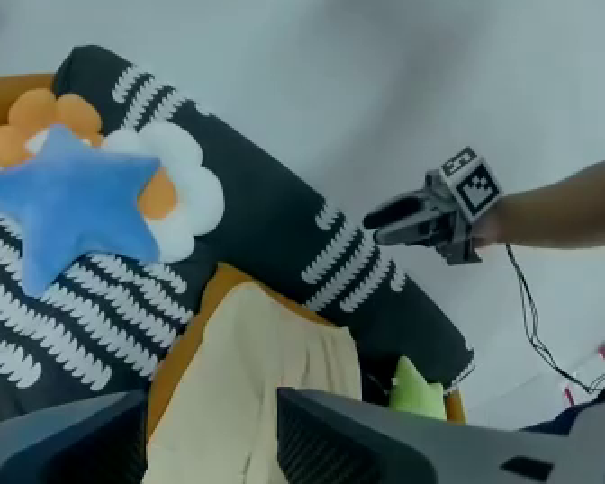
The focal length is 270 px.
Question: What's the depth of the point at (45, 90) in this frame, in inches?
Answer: 16.4in

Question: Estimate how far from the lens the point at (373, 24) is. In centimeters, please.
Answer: 53.7cm

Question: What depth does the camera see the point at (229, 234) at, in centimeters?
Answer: 65.2cm

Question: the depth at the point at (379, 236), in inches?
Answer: 16.7in

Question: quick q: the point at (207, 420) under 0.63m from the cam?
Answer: yep

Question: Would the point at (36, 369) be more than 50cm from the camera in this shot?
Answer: nope

